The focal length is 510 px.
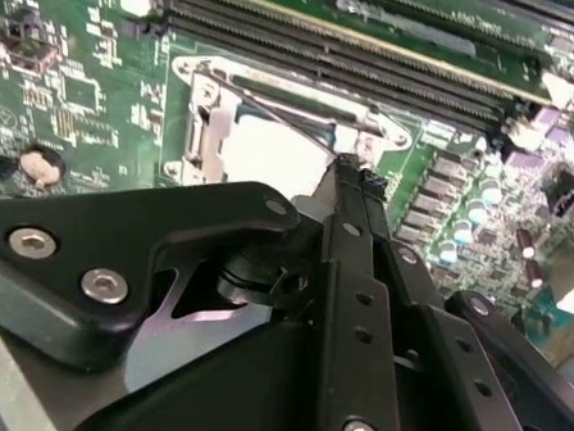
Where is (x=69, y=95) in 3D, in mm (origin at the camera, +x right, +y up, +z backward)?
(-97, 54, -232)

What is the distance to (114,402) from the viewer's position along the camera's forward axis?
0.209 ft

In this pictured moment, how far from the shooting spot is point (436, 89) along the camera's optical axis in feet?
0.621

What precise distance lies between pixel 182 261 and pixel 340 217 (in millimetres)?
44

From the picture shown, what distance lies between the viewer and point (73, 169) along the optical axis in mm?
263

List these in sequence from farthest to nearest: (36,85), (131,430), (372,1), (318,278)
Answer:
(36,85)
(372,1)
(318,278)
(131,430)

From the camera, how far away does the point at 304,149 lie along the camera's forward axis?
21.6 centimetres

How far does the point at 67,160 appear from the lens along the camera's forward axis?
0.853 feet

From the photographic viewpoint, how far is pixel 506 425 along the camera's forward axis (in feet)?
0.243

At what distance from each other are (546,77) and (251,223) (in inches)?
4.66

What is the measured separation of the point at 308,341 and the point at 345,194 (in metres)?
0.063

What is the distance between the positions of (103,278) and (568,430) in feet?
0.276

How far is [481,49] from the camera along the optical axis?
0.543 ft

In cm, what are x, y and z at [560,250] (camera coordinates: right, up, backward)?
(12.8, -1.6, -23.1)

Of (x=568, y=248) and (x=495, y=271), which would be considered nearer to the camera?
(x=568, y=248)

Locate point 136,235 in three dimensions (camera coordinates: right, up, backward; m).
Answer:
(-0.025, -0.003, -0.085)

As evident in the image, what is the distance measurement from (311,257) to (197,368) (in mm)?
47

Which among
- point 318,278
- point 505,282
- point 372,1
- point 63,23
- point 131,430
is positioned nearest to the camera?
point 131,430

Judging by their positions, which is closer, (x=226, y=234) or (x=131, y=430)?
(x=131, y=430)

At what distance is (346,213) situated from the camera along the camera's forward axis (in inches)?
5.03

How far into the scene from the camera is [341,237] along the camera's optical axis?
0.373ft

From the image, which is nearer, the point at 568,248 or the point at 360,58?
the point at 360,58

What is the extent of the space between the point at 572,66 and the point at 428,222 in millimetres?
87
